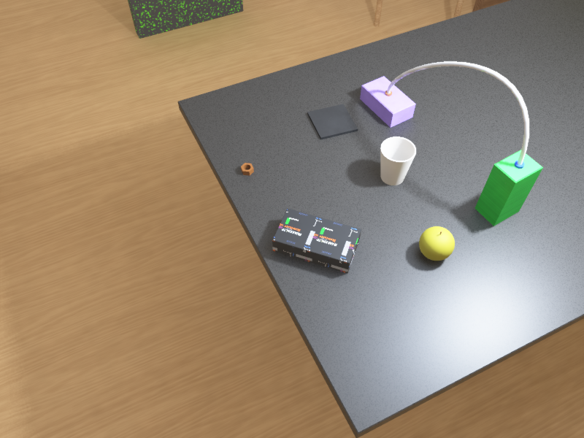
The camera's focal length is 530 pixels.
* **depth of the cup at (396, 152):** 120 cm
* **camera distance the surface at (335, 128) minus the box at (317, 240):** 24 cm
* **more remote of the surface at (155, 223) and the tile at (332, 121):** The surface at (155, 223)
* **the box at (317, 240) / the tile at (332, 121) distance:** 38 cm
